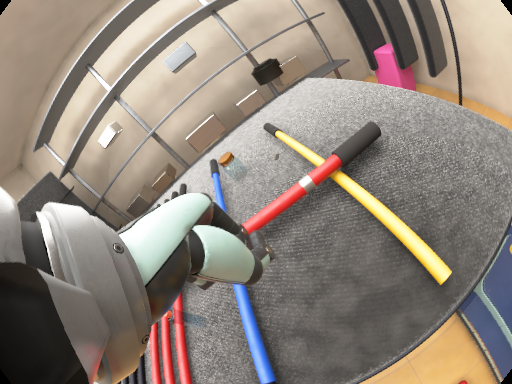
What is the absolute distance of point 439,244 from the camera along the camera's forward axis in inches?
7.37

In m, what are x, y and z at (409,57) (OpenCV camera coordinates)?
(1.381, -1.210, 0.960)

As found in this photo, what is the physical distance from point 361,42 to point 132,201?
2656 millimetres

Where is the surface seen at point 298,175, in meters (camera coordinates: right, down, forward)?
(0.115, -0.045, 0.497)

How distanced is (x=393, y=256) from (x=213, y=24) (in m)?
2.16

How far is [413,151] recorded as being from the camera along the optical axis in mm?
310

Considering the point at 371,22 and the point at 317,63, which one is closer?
the point at 371,22

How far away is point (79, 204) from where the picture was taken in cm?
127.9

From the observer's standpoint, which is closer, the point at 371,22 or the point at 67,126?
the point at 371,22

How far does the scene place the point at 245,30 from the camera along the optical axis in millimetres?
1411

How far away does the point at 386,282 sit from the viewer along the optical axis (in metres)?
0.22

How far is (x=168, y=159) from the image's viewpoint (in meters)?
1.94

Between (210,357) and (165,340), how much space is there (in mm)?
161

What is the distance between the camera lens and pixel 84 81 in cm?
114.2

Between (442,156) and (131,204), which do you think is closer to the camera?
(442,156)

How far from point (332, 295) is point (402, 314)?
124mm

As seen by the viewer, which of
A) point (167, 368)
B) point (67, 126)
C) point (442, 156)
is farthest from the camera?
point (67, 126)

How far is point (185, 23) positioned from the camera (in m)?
0.90

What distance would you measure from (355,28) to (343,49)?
78.7 cm

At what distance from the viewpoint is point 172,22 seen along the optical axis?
1.17 metres

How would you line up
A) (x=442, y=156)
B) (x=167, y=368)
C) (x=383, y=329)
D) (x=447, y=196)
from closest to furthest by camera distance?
(x=383, y=329) < (x=447, y=196) < (x=442, y=156) < (x=167, y=368)

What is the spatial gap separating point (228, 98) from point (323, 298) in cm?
194.9

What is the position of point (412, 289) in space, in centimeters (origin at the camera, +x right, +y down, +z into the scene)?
(23.2, 14.5, 18.2)
